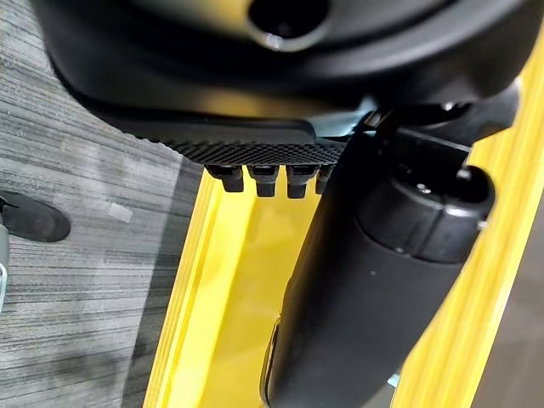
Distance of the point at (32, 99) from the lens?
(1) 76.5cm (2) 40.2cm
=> 2
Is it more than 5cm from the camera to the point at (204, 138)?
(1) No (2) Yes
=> 2
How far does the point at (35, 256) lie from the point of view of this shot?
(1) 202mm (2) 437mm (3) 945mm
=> 2
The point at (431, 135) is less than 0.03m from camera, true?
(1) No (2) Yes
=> 1
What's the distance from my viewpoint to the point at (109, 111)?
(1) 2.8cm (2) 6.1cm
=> 2
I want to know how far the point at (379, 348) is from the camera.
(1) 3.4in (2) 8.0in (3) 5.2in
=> 1
